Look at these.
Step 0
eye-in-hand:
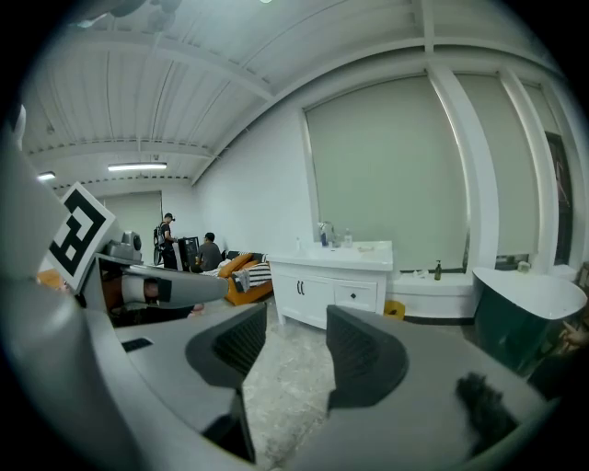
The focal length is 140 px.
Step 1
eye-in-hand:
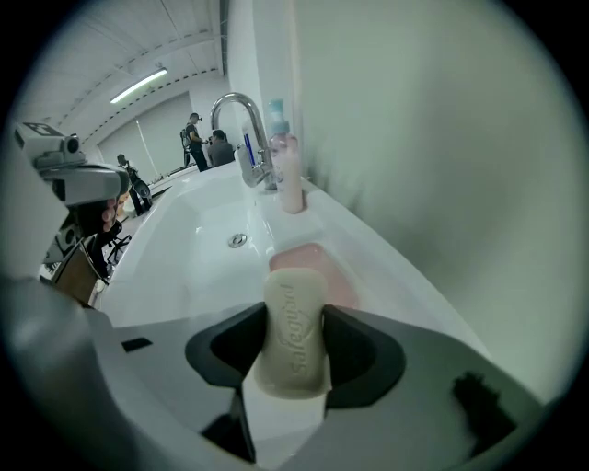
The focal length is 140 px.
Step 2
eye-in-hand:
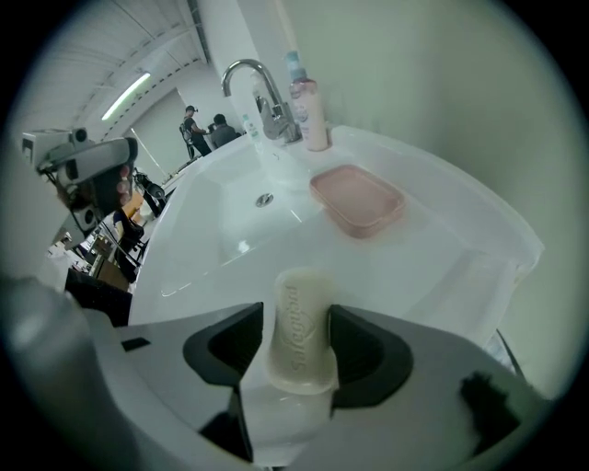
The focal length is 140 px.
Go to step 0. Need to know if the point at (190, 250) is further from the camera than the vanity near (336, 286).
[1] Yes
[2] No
1

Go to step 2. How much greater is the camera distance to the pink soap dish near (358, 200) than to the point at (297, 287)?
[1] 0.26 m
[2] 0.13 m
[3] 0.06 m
3

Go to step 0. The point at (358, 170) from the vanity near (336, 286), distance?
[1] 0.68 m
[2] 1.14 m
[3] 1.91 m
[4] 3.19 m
2

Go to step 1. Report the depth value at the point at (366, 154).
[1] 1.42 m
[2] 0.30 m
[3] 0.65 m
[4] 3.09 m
2

